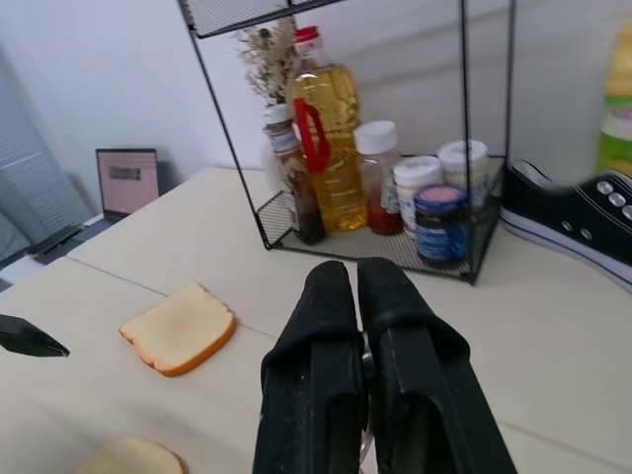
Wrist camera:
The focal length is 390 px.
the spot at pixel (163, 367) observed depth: 16.0 inches.
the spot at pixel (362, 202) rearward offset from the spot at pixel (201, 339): 4.2 inches.
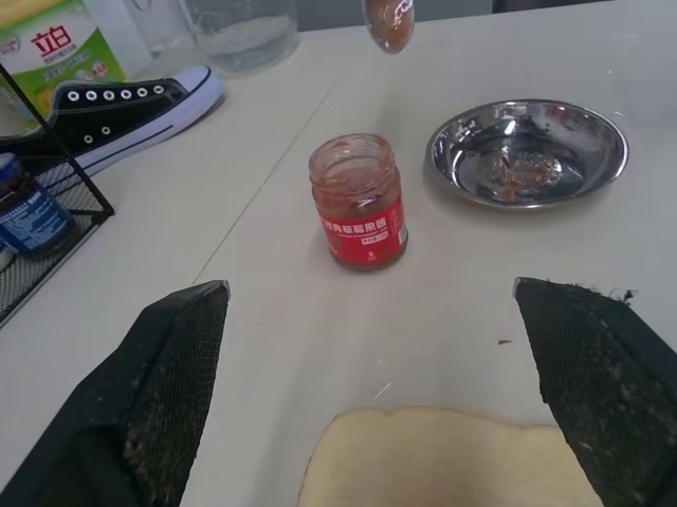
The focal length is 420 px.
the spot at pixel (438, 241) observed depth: 11.7 inches.
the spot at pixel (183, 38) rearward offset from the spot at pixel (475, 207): 14.8 inches.
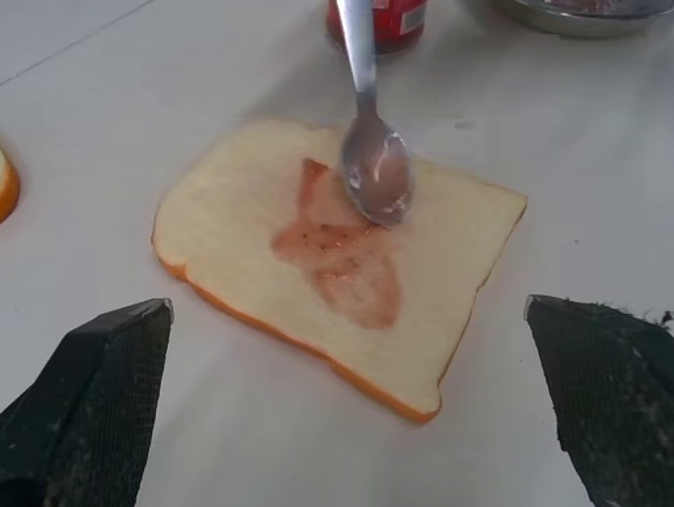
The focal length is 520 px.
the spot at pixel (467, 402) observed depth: 7.0 inches.
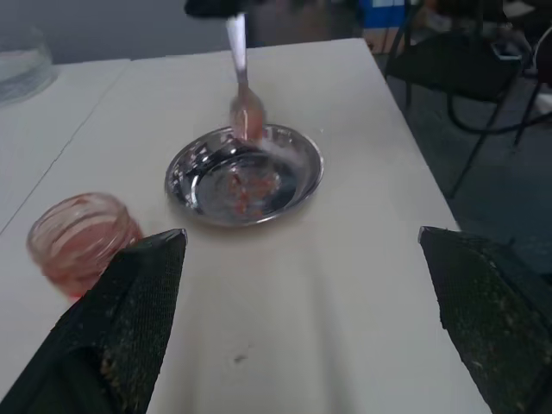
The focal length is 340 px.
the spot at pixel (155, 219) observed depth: 11.9 inches.
